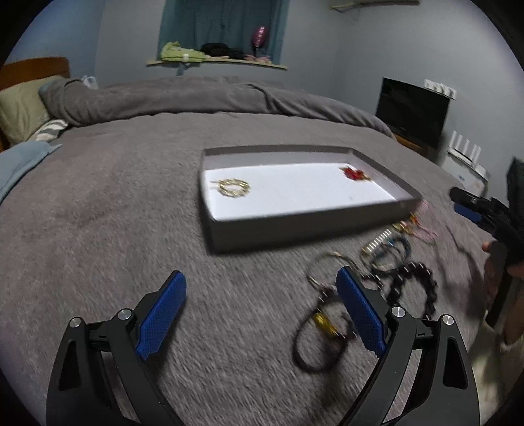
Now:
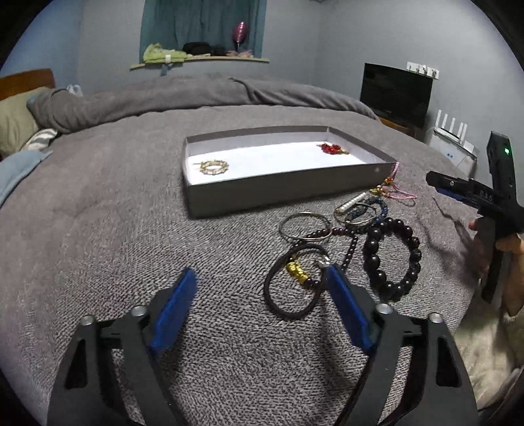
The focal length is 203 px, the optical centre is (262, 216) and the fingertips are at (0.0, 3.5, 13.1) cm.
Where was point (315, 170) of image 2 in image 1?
[343, 209]
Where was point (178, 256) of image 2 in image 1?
[200, 303]
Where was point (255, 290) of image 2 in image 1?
[284, 345]
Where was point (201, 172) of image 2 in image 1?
[220, 193]
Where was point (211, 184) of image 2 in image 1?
[237, 221]
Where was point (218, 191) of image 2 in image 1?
[243, 227]
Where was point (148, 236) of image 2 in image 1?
[162, 274]
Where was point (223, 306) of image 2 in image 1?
[250, 362]
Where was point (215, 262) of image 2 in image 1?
[241, 313]
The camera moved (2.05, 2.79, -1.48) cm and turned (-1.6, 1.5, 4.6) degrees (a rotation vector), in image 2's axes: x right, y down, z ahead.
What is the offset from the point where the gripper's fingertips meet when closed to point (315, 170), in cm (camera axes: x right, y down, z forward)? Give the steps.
Same point in image 1: (343, 209)
Lens distortion: small
Without the rotation = (343, 209) rotated by (1.6, -1.5, -4.6) degrees = (336, 197)
Disparity in y = 197 - 170 = 27 px
Pixels from centre = 197 - 216 = -19 px
Depth = (focal length * move down - pixels from centre * move ahead) / disparity = (203 * 2.79 - (-19) * (-1.48)) / 27 = (566.37 - 28.12) / 27 = 538.25 / 27 = 19.9 cm
Right of the camera ~ 5.5 cm
Down from the camera ~ -4.8 cm
From the fingertips = (right, down, depth) - fingertips = (5.5, -4.8, 19.9) - (0.0, 3.5, 13.1) = (5.5, -8.3, 6.8) cm
Would the fingertips close on that exact spot? no
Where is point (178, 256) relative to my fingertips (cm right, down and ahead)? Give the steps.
Same point in image 1: (200, 303)
Lens distortion: too large to triangulate
Depth ~ 13.5 cm
Right of the camera ~ -6.0 cm
Down from the camera ~ 2.8 cm
From the fingertips = (right, down, depth) - fingertips = (-6.0, 2.8, 13.5) - (0.0, 3.5, 13.1) = (-6.0, -0.7, 0.4) cm
Would the fingertips close on that exact spot? no
